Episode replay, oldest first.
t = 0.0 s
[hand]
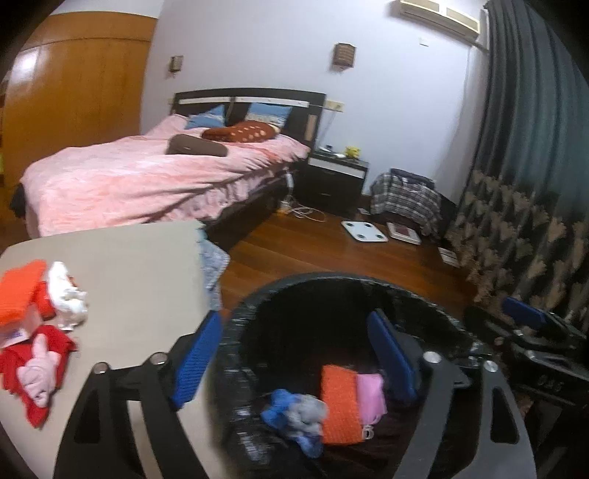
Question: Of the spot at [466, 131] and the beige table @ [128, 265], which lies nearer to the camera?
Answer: the beige table @ [128, 265]

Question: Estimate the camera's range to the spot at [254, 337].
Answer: 22 cm

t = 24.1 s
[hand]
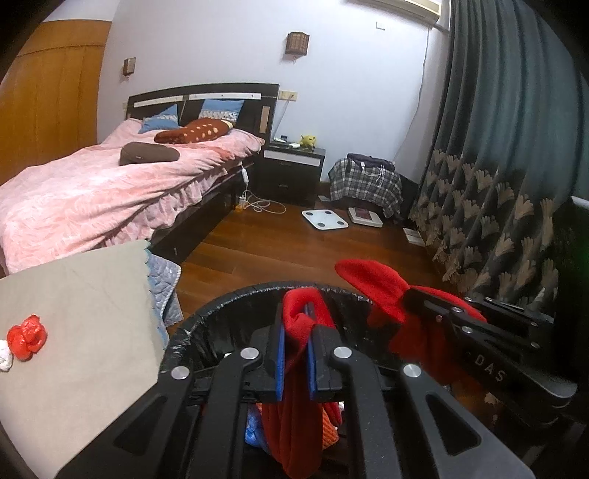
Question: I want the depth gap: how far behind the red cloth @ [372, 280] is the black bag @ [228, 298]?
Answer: 11 cm

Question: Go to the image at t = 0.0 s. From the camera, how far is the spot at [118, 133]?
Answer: 216 cm

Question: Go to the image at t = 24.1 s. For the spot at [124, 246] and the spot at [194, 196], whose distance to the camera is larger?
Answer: the spot at [194, 196]

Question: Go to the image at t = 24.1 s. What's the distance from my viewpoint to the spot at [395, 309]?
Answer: 16 cm

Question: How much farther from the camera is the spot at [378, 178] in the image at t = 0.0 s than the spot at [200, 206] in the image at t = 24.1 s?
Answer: 64 cm

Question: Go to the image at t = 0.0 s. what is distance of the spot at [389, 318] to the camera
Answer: 33 cm

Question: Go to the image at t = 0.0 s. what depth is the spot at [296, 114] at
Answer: 181 cm

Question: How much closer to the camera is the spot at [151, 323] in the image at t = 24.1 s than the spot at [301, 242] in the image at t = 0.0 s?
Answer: 115 cm

